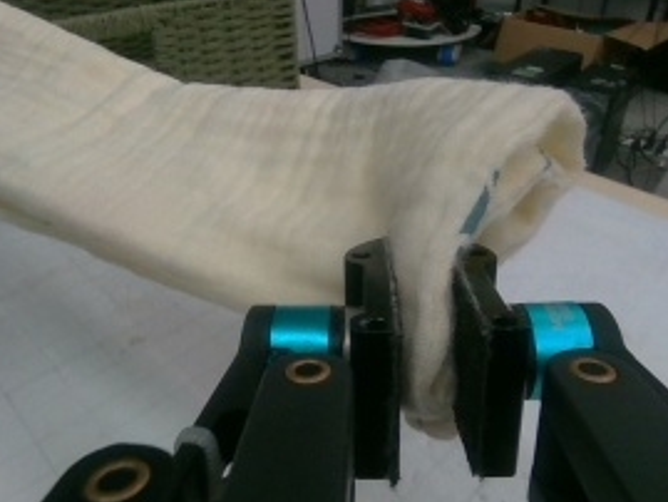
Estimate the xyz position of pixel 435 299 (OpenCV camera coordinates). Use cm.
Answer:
(1.7, 0.8, 9.1)

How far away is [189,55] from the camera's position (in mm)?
477

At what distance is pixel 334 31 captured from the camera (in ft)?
8.24

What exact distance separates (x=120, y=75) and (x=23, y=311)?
0.19 meters

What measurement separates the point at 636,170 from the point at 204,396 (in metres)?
2.03

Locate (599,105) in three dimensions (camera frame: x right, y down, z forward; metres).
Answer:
(0.803, -0.439, 1.599)

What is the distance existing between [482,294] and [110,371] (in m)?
0.25

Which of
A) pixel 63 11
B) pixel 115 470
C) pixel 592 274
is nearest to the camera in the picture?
pixel 115 470

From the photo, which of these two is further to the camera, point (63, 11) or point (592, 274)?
point (63, 11)

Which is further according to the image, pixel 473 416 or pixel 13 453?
pixel 13 453

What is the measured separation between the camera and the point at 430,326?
91mm

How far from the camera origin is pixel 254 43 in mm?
516

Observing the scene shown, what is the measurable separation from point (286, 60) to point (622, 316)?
1.300 feet

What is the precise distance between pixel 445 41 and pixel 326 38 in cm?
73.8

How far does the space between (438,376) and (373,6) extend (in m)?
3.31

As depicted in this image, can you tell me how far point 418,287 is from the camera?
0.304 ft

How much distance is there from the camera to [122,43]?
452mm

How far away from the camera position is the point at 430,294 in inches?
3.60

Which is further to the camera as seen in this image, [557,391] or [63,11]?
[63,11]

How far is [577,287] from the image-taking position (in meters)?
0.33

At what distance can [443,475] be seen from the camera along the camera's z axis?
0.749 feet

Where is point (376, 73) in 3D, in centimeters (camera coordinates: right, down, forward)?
(22.4, -92.6, 283.3)

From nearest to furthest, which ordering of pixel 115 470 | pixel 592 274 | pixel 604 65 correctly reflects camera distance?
1. pixel 115 470
2. pixel 592 274
3. pixel 604 65
